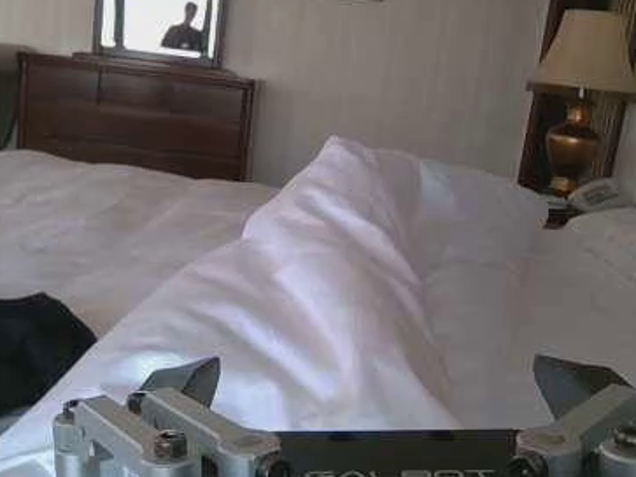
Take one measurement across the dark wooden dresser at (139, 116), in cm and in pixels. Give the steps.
True span ≈ 112.2 cm
Edges: (20, 104), (250, 128)
Apparent span = √((250 − 20)² + (128 − 104)²) = 231 px
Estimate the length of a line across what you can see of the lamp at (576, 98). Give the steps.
True span ≈ 56.7 cm
Edges: (547, 154), (620, 16)
Apparent span = √((620 − 547)² + (154 − 16)²) = 156 px
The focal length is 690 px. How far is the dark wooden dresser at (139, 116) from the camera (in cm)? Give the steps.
Depth = focal length × true span ÷ apparent span = 690 × 112.2 ÷ 231 = 335.1 cm
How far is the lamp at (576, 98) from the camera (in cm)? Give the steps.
Depth = focal length × true span ÷ apparent span = 690 × 56.7 ÷ 156 = 250.8 cm
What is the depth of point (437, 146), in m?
3.936
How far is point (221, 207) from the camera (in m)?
1.627
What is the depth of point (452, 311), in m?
0.821
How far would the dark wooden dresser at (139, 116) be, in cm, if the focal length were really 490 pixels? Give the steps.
Depth = focal length × true span ÷ apparent span = 490 × 112.2 ÷ 231 = 238.0 cm
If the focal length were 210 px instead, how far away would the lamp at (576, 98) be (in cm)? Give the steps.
Depth = focal length × true span ÷ apparent span = 210 × 56.7 ÷ 156 = 76.3 cm
